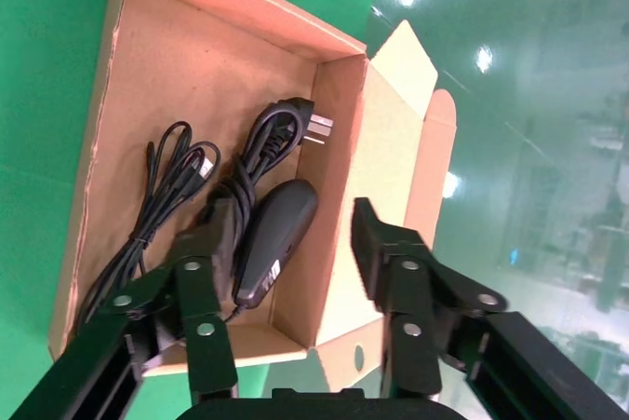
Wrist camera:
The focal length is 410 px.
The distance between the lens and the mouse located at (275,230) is 27.7 centimeters.
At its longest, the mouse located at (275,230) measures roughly 9.6 centimeters.
